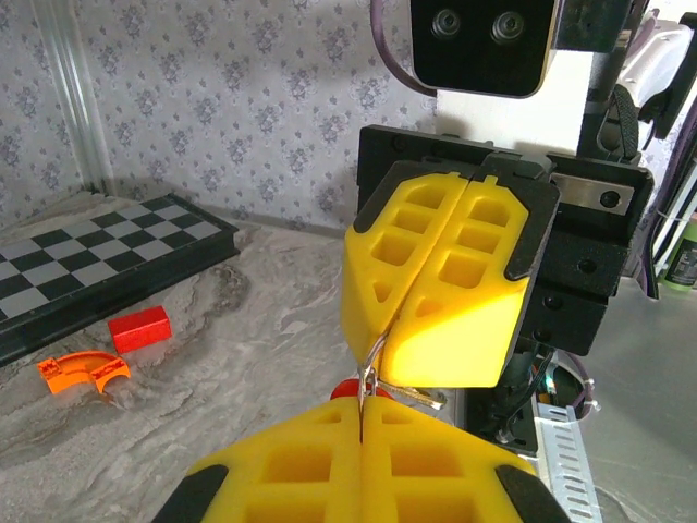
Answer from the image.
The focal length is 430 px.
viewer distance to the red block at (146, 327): 47.7 cm.
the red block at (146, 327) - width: 3.9 cm.
